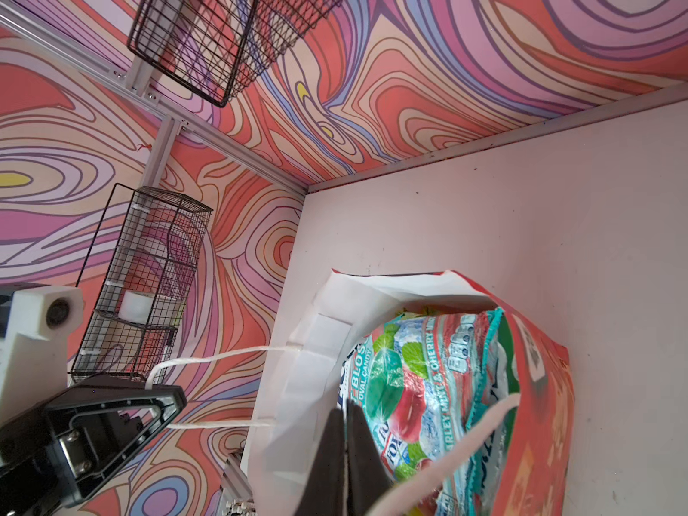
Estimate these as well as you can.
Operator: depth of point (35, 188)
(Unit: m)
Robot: 0.525 m.
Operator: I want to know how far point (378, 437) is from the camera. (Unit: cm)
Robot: About 25.8 cm from the camera.
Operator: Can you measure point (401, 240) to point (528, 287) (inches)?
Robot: Roughly 9.2 in.
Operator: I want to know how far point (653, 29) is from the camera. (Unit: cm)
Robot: Looks like 31.6 cm.
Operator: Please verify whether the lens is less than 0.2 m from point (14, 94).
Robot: No
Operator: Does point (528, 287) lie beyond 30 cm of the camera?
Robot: Yes
